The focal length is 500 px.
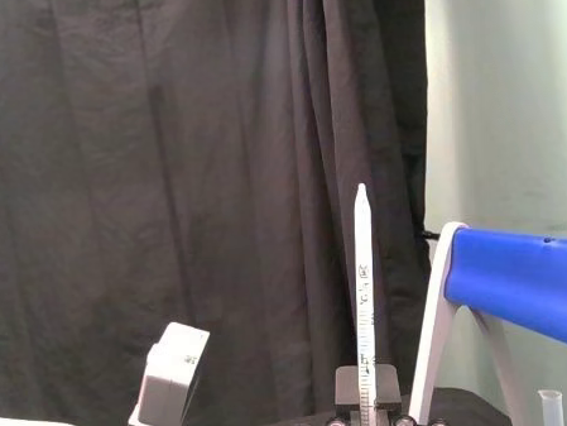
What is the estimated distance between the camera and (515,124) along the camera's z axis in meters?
0.943

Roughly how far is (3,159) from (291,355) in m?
0.784

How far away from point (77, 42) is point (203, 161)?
15.37 inches

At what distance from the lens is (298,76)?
102.6cm

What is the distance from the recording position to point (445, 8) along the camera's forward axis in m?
1.147

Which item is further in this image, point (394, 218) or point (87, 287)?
point (87, 287)

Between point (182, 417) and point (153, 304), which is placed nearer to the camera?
point (182, 417)

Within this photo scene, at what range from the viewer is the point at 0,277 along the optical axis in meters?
1.195

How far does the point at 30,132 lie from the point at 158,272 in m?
0.427

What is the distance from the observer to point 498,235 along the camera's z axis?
0.412 m

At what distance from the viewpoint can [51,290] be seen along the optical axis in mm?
1190

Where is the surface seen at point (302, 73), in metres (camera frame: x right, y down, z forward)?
(0.040, -0.287, 1.021)

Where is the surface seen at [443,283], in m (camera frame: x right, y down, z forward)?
(0.158, 0.070, 0.478)

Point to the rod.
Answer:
(363, 268)

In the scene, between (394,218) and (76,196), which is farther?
(76,196)

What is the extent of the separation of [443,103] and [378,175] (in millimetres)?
462

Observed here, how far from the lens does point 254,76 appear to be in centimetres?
114.5

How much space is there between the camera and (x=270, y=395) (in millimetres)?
1168
